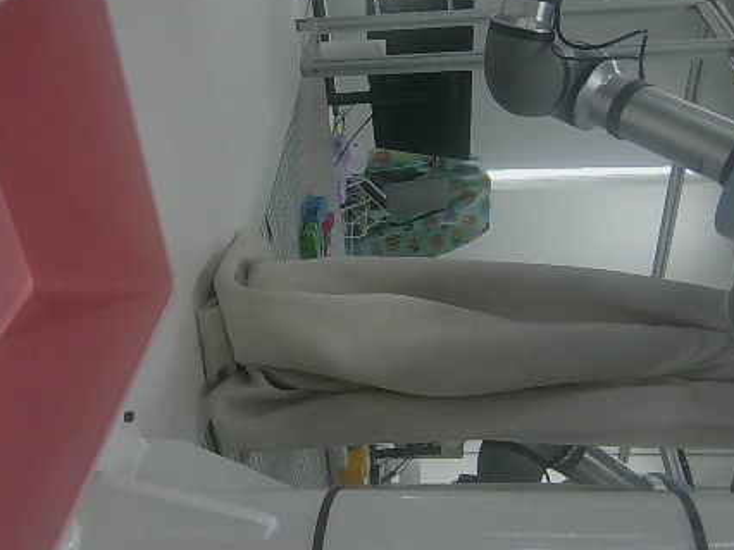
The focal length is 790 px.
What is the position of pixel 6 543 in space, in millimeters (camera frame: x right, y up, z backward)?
(-173, -129, -387)

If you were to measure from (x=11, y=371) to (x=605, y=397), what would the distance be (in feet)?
2.250

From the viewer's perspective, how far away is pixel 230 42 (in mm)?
1100

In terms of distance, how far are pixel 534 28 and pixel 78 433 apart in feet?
2.898

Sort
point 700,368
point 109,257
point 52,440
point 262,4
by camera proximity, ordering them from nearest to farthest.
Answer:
1. point 52,440
2. point 109,257
3. point 700,368
4. point 262,4

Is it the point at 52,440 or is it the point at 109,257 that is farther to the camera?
the point at 109,257

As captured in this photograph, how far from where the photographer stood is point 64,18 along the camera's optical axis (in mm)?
443

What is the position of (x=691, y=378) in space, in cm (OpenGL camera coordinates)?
(39.1, -12.4, -98.1)

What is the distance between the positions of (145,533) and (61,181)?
26.5 cm

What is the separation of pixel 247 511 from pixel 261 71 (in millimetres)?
869

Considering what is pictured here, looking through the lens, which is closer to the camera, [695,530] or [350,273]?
[695,530]

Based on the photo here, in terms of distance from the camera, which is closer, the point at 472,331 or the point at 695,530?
the point at 695,530

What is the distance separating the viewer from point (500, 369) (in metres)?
0.925

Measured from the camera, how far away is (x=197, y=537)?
587 millimetres

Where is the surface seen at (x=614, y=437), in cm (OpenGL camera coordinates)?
(28.9, -18.8, -95.3)

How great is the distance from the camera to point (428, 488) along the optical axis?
62.9cm

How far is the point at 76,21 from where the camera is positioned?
0.443 metres

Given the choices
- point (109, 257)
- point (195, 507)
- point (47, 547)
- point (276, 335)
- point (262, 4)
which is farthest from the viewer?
point (262, 4)

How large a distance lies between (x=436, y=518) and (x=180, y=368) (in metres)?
0.393

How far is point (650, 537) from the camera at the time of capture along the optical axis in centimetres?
56.1

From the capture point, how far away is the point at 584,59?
1151 mm

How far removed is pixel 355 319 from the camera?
0.913m

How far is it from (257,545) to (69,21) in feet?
1.234
